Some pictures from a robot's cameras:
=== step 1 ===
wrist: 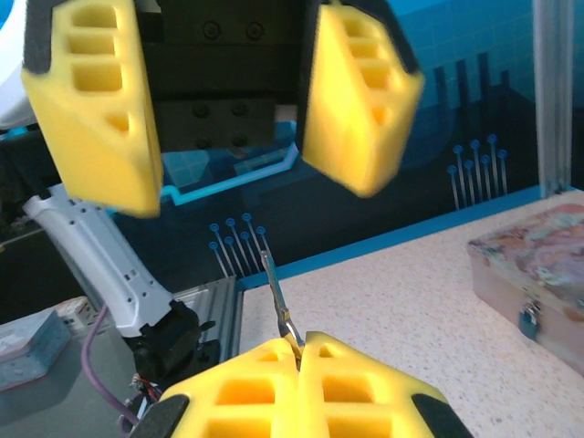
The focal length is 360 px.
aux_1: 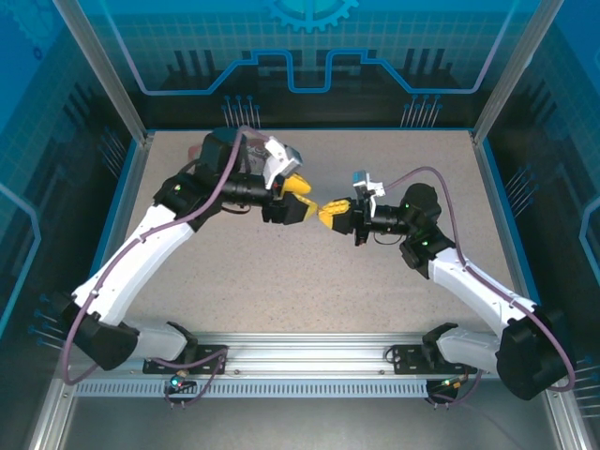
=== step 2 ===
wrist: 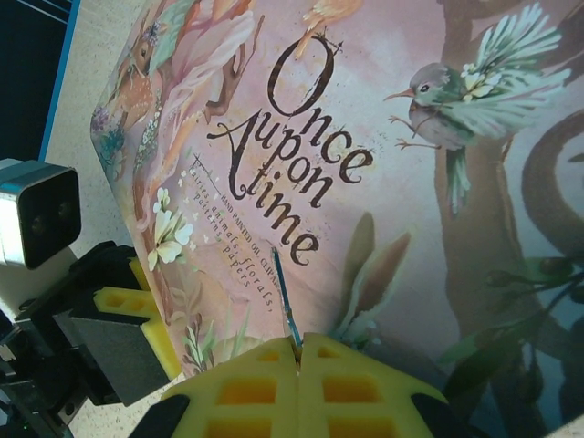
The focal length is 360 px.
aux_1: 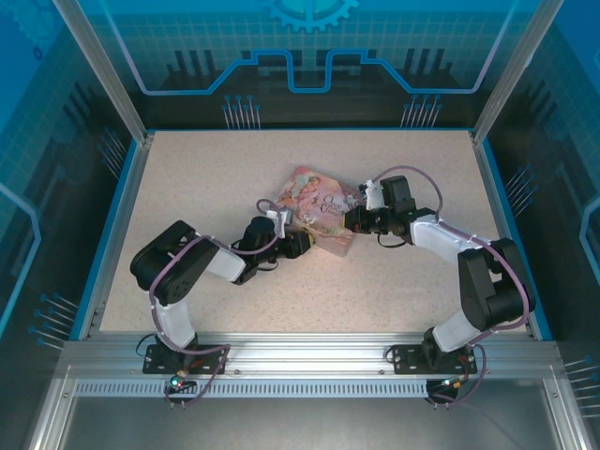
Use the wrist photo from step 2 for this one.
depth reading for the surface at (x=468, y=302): 0.075 m
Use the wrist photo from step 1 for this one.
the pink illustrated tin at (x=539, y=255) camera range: 0.440 m
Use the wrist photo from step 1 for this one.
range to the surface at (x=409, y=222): 0.801 m
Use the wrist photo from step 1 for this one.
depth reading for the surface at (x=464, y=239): 0.670 m
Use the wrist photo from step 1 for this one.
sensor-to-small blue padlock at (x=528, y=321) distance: 0.415 m
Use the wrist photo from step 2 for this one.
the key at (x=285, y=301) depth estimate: 0.106 m
